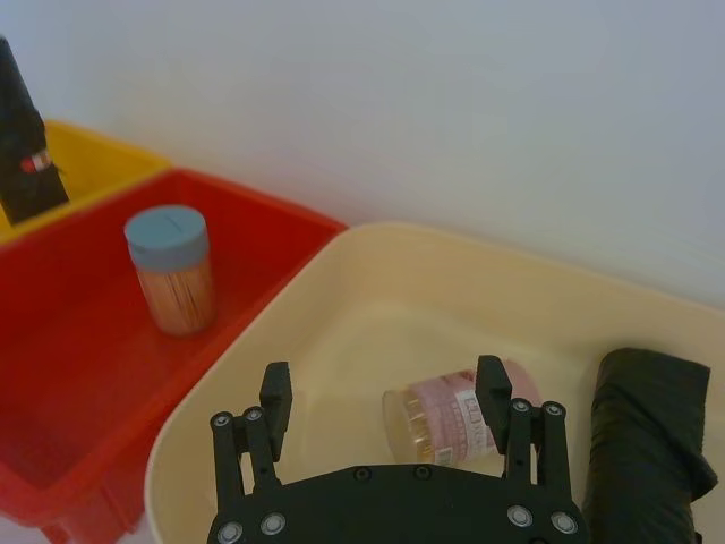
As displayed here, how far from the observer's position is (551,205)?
333mm

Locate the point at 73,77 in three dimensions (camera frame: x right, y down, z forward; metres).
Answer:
(-0.323, -0.216, 0.493)

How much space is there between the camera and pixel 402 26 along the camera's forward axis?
0.313 meters

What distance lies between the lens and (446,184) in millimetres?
361

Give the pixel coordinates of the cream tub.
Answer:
(329, 385)

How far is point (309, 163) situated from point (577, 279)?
244mm

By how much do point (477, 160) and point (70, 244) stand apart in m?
0.305

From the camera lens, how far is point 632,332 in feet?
1.017

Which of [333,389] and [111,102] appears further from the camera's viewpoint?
[111,102]

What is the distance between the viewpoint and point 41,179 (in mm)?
363

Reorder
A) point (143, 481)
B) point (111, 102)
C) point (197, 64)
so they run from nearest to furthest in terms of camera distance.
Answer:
1. point (143, 481)
2. point (197, 64)
3. point (111, 102)

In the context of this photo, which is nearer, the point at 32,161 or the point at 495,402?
the point at 495,402

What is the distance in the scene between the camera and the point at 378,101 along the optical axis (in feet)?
1.148

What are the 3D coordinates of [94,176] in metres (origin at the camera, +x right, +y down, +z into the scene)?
(-0.266, -0.094, 0.439)

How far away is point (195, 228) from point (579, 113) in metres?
0.264

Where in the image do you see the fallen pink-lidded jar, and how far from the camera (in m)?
(446, 418), 0.227 m

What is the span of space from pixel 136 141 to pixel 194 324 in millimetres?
287

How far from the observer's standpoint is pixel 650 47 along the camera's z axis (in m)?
0.260

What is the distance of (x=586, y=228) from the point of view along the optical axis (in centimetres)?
33.0
